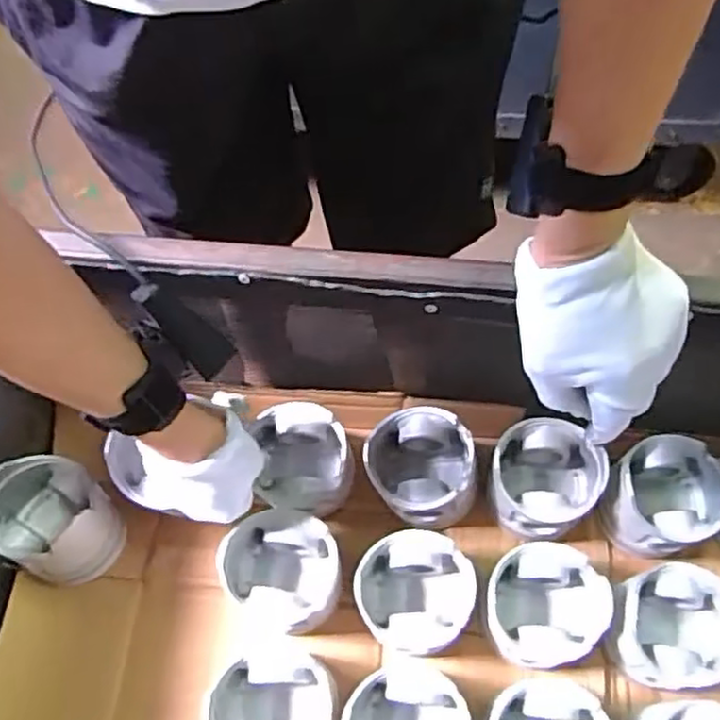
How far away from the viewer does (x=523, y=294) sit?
1.381 feet

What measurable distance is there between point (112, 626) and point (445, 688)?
0.31 meters

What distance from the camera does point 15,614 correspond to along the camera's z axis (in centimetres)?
60.9

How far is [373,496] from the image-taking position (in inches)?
25.73

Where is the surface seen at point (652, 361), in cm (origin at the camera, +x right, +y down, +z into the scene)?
(17.3, 0.2, 40.0)

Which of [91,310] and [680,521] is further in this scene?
[680,521]

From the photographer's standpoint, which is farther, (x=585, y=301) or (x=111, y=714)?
(x=111, y=714)

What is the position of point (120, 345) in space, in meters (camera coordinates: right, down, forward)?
(-0.139, -0.006, 0.412)

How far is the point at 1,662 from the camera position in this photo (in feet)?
1.94

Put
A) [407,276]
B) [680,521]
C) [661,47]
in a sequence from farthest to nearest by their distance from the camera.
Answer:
[680,521] > [407,276] > [661,47]

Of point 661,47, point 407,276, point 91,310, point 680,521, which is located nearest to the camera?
point 661,47

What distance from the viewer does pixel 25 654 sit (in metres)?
0.60

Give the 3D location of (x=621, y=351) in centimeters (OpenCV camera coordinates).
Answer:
(15.1, -0.4, 39.2)

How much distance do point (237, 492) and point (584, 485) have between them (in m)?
0.30

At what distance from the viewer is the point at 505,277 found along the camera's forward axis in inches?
17.37

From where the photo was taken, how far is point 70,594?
61.9 cm

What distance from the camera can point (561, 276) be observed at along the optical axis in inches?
15.91

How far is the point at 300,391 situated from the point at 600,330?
0.31 meters

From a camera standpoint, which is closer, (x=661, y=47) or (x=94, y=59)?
(x=661, y=47)

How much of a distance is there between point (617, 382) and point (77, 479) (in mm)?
451

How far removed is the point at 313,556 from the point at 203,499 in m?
0.13

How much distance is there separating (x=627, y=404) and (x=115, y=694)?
0.49 meters

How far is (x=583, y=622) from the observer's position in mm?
530
